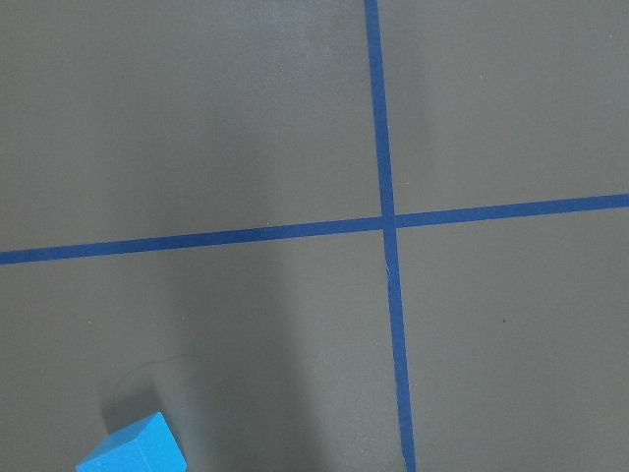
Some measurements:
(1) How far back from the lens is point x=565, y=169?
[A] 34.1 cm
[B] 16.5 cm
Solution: A
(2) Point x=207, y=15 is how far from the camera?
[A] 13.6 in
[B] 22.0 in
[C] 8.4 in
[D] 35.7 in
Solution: A
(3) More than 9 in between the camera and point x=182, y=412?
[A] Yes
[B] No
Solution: A
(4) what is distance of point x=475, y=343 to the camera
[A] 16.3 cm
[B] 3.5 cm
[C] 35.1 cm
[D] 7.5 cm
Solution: C
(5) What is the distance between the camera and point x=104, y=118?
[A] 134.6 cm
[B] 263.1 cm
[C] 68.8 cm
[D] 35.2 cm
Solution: D
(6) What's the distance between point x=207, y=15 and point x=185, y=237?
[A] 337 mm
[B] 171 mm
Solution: B
